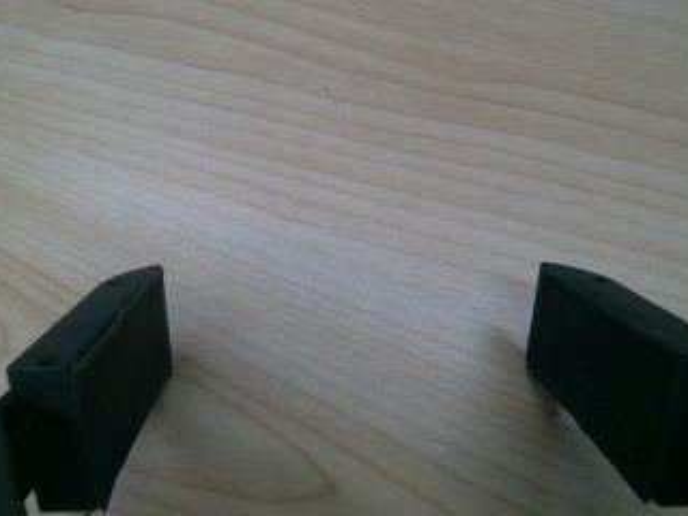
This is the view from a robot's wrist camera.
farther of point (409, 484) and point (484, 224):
point (484, 224)
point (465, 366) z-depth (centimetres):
10.6
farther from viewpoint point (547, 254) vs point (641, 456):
point (547, 254)
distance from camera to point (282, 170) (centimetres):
12.8
